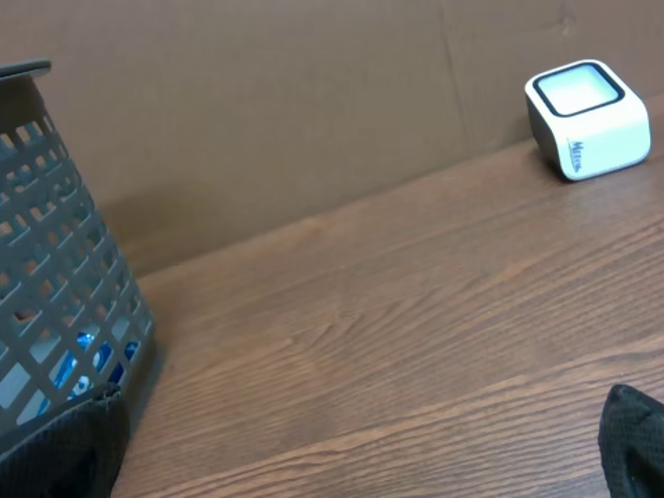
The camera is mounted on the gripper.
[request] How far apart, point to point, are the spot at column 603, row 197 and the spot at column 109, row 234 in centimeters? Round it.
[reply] Just about 47 cm.
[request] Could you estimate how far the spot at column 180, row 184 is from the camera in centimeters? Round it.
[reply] It's roughly 64 cm from the lens.
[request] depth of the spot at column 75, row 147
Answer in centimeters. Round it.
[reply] I'd estimate 62 cm.
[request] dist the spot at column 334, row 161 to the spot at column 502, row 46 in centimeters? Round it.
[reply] Roughly 26 cm.
